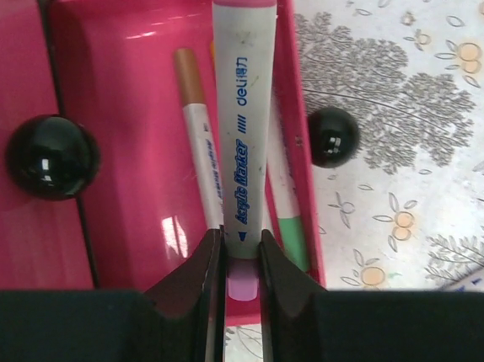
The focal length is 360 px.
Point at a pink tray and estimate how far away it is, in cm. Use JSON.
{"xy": [123, 23], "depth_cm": 20.0}
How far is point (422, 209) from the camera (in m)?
0.201
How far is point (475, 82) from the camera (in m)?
0.193
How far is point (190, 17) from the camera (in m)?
0.200
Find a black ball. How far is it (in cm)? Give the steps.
Pixel: (51, 151)
Edge pixels: (34, 194), (70, 121)
Size in pixels = sqrt((70 - 34)^2 + (194 - 121)^2) = 81 px
Actual size: about 2.8 cm
Distance = focal length * actual size / size in pixels = 360 * 2.8 / 81 = 12.4 cm
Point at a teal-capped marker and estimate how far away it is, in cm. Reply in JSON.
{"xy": [276, 158], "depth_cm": 19.3}
